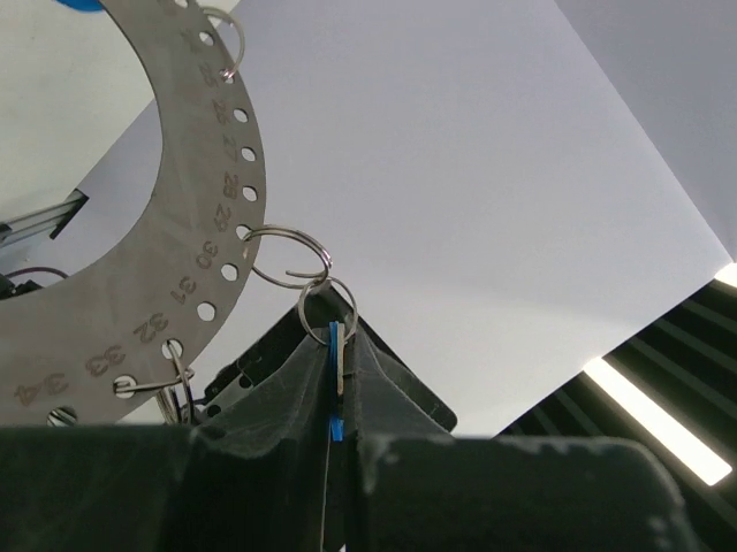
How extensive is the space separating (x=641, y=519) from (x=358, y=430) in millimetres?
49

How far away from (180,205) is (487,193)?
0.740m

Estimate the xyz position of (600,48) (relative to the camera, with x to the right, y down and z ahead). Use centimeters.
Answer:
(36.4, -35.7, 79.0)

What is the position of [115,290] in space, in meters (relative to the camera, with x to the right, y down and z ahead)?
(-0.084, 0.005, 0.163)

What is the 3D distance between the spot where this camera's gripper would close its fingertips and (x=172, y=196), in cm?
8.3

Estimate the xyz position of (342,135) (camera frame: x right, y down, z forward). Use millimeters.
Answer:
(-42, -225, 800)

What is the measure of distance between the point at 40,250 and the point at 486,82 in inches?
30.39

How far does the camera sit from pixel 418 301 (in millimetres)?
896

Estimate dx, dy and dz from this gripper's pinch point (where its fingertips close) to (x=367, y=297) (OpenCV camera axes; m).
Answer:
(0.007, 0.019, 0.732)

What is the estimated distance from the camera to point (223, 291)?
17.9 cm

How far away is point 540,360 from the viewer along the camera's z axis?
3.170ft

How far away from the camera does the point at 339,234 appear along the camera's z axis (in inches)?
33.21

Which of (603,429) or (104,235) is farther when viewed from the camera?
(603,429)

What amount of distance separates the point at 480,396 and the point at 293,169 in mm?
555

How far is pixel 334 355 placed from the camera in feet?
0.422

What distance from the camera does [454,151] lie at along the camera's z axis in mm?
829

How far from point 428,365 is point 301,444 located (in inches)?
34.70

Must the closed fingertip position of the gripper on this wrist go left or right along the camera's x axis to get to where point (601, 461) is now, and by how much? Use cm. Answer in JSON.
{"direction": "right", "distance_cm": 2.4}

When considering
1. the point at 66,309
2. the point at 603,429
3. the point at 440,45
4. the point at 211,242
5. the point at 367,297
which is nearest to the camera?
the point at 66,309

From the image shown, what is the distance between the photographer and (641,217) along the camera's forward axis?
908 millimetres

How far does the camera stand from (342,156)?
81.0cm

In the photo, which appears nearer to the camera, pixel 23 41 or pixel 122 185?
pixel 23 41

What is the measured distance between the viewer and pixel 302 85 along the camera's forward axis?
77.2 cm

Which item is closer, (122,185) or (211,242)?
(211,242)

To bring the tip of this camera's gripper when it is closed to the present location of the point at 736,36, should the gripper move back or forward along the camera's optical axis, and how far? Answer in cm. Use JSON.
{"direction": "forward", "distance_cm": 43.3}

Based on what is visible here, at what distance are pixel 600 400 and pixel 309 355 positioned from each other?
266.0 centimetres

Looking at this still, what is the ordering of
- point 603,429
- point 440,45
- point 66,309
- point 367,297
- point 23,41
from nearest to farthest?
point 66,309
point 23,41
point 440,45
point 367,297
point 603,429
